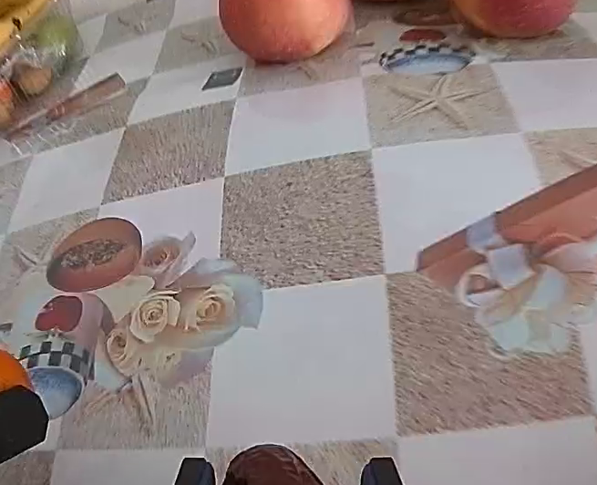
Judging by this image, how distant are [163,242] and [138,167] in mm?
57

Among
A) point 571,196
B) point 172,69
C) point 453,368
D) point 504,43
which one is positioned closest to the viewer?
point 453,368

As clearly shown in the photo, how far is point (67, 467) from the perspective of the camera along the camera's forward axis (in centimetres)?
19.0

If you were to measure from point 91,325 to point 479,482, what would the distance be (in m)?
0.17

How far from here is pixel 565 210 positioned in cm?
20.1

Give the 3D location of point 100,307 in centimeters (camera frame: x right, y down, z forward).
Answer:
(-8.6, 2.7, 23.3)

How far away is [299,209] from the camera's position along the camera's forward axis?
233 millimetres

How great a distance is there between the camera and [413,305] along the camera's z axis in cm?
19.6

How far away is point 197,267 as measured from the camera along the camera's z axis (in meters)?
0.23

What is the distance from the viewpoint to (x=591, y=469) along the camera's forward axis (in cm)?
14.7

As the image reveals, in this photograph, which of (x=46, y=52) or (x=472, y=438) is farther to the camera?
(x=46, y=52)

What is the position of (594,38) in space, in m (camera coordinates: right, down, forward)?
(0.164, -0.120, 0.269)

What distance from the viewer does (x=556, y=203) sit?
0.20 m

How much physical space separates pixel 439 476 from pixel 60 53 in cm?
37.9

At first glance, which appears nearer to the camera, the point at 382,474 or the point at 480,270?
the point at 382,474

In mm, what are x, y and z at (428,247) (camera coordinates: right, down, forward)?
(49, 1, 207)

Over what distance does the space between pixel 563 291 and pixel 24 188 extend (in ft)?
0.94

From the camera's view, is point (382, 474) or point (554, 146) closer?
point (382, 474)

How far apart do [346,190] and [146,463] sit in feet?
0.44

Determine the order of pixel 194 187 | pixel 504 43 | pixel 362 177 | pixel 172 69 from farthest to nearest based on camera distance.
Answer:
1. pixel 172 69
2. pixel 504 43
3. pixel 194 187
4. pixel 362 177

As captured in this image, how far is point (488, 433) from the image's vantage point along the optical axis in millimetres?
163

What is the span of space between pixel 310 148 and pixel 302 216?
3.8 centimetres

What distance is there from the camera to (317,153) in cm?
24.8
